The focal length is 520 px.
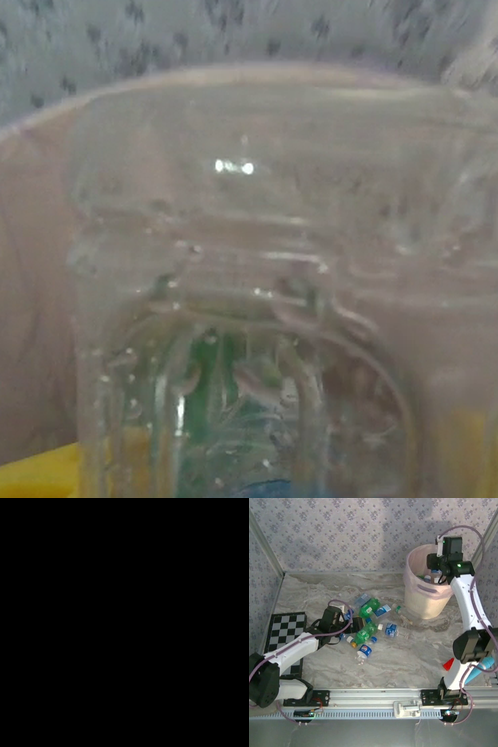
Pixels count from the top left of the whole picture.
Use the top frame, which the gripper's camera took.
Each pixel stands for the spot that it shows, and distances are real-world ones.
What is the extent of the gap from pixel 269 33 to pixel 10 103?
20.8cm

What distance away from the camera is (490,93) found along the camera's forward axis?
356 millimetres

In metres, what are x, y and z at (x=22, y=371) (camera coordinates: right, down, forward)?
(-0.094, 0.051, 0.226)

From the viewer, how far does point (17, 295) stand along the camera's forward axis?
7.94 inches

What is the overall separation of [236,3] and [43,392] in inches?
9.51

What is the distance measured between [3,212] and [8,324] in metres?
0.052

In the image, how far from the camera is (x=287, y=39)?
335 millimetres

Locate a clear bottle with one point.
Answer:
(304, 330)

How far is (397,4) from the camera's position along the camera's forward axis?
0.307 metres

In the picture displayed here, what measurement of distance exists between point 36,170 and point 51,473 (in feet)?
0.398

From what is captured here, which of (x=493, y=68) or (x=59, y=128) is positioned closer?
(x=59, y=128)

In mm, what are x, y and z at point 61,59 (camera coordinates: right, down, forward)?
(-127, -129, 365)

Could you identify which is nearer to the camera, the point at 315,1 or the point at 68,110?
the point at 68,110

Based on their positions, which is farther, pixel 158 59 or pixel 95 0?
pixel 158 59

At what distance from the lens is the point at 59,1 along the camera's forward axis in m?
0.327

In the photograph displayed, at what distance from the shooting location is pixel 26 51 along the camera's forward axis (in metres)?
0.361

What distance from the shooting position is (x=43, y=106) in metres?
0.405

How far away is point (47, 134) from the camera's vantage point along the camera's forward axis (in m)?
0.168
